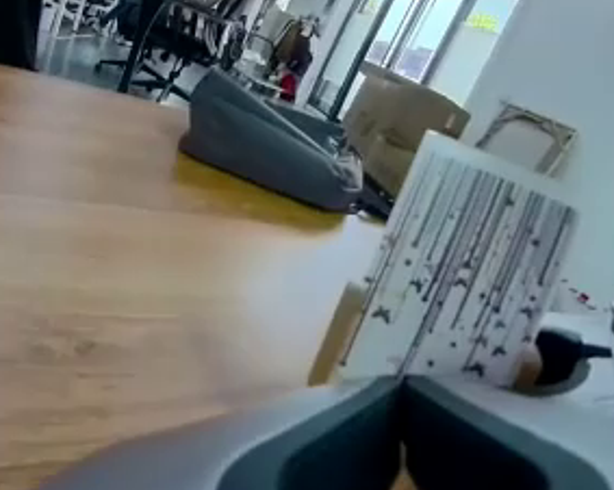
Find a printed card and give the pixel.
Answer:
[467, 256]

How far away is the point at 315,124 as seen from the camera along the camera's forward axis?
783mm

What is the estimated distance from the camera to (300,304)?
0.314 metres

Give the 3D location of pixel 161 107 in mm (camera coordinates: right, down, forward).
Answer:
(-315, -279, 655)

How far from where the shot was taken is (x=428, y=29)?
3333mm

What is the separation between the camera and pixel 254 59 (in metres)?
5.096

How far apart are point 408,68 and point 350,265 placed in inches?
158.23

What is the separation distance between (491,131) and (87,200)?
2853 mm

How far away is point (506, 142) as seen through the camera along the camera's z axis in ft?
7.360

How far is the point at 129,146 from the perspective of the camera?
45.4cm

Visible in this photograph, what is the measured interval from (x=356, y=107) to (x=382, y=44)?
6.899 feet

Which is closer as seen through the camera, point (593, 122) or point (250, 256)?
point (250, 256)

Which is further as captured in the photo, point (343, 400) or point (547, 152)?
point (547, 152)

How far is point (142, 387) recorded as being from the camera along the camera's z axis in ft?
0.627

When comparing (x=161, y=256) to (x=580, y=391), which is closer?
(x=580, y=391)

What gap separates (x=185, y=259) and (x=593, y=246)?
242.1cm

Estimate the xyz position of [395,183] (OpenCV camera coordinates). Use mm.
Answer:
(617, -437, 2218)

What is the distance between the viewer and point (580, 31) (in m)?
1.660
